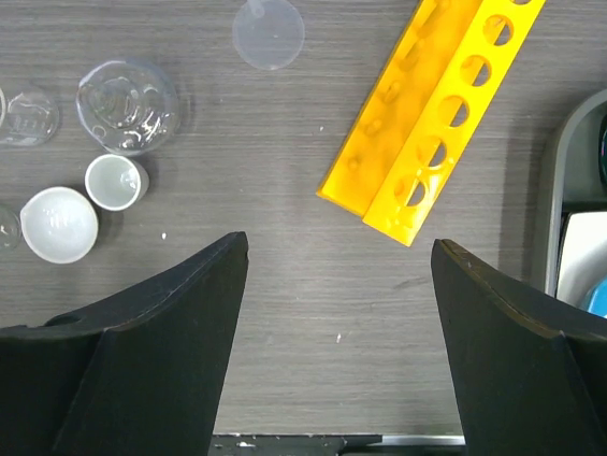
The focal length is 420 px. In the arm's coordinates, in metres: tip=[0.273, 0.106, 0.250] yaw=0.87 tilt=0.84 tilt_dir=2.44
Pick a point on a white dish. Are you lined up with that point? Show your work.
White dish: pixel (58, 218)
Spot straight below the gripper: (340, 209)
Error right in the picture ≈ -0.243 m
Error up in the picture ≈ -0.009 m
Picture right, in the arm's axes = (cos(yaw), sin(yaw)) = (cos(0.87), sin(0.87)) = (0.645, 0.764)
Picture up, in the arm's axes = (-sin(yaw), cos(yaw)) = (-0.764, 0.645)
Move = error right × picture right + error up × picture up = -0.243 × (0.645, 0.764) + (-0.009) × (-0.764, 0.645) = (-0.150, -0.191) m
New position = tip + move = (0.273, 0.106) + (-0.150, -0.191) = (0.123, -0.085) m
Length of the move = √((-0.150)² + (-0.191)²) = 0.243 m
Lined up (within 0.02 m)? 0.243 ≥ 0.02, so no
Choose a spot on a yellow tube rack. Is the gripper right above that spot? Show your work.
Yellow tube rack: pixel (464, 36)
Spot straight below the gripper: (340, 209)
Error right in the picture ≈ 0.085 m
Error up in the picture ≈ 0.125 m
Picture right, in the arm's axes = (cos(yaw), sin(yaw)) = (cos(0.87), sin(0.87)) = (0.645, 0.764)
Picture up, in the arm's axes = (-sin(yaw), cos(yaw)) = (-0.764, 0.645)
Move = error right × picture right + error up × picture up = 0.085 × (0.645, 0.764) + 0.125 × (-0.764, 0.645) = (-0.041, 0.146) m
New position = tip + move = (0.273, 0.106) + (-0.041, 0.146) = (0.232, 0.252) m
Length of the move = √((-0.041)² + 0.146²) = 0.152 m
Lined up (within 0.02 m)? 0.152 ≥ 0.02, so no
